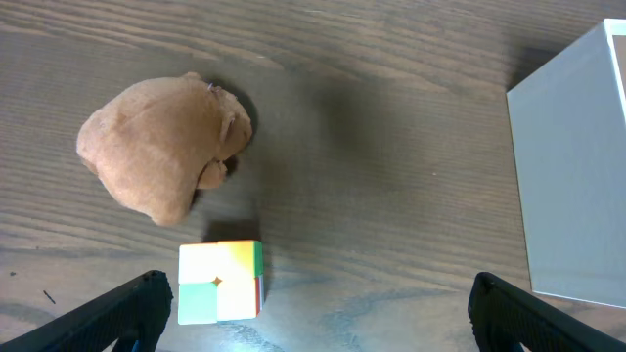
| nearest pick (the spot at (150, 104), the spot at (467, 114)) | the spot at (150, 104) |
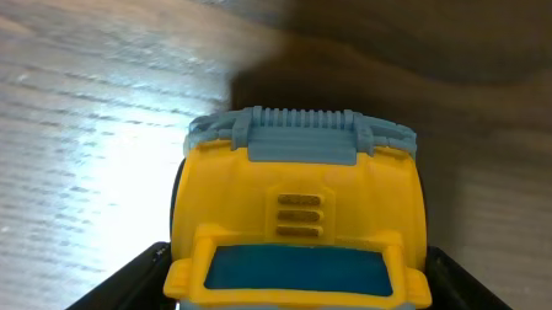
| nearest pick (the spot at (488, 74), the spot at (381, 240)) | the spot at (381, 240) |
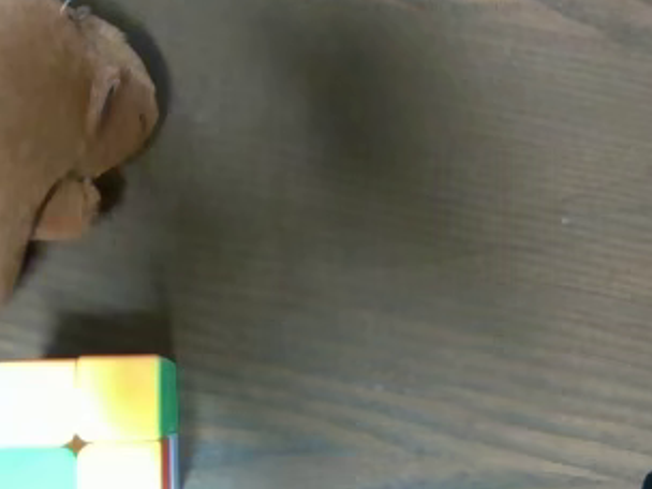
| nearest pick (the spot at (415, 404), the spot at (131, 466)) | the spot at (131, 466) |
